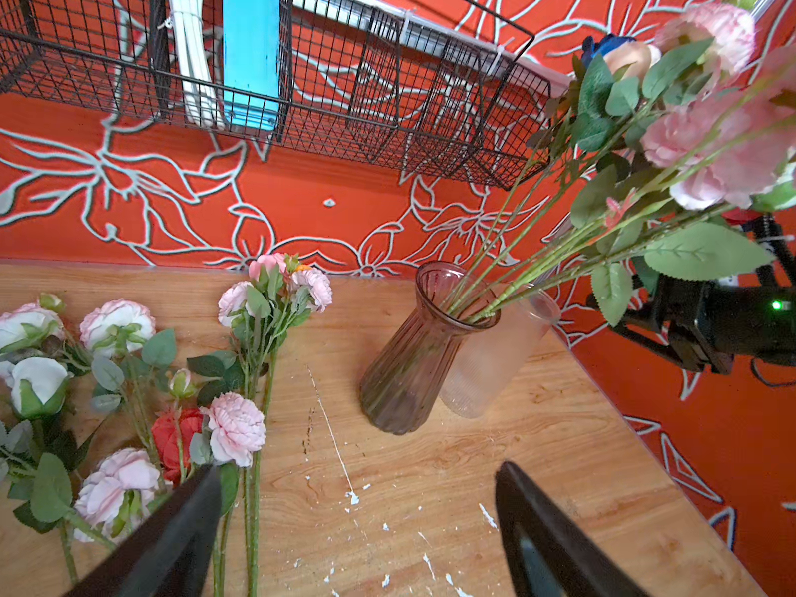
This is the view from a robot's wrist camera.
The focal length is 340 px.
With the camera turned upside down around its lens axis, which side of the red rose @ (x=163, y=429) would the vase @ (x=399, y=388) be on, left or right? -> left
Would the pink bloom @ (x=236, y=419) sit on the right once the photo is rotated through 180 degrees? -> yes
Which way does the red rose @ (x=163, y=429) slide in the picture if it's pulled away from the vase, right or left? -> left
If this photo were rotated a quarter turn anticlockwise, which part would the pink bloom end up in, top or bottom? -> bottom
